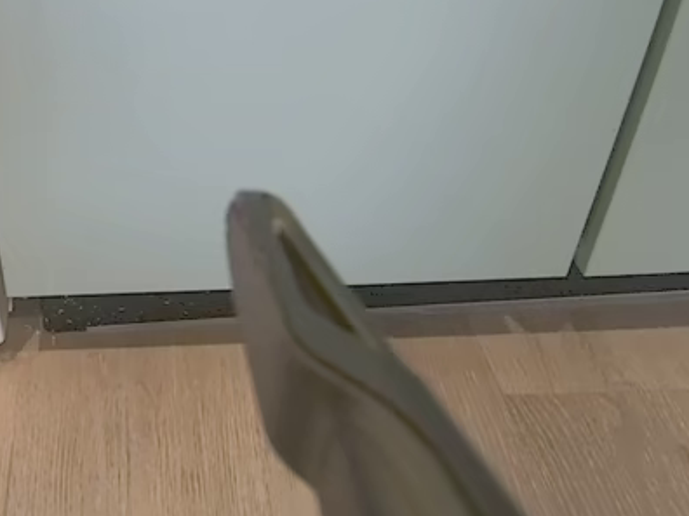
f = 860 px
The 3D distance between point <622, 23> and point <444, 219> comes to 6.7 in.
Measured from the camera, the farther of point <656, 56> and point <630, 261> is point <630, 261>.
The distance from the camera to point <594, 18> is 21.9 in.
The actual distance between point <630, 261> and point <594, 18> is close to 8.6 in.
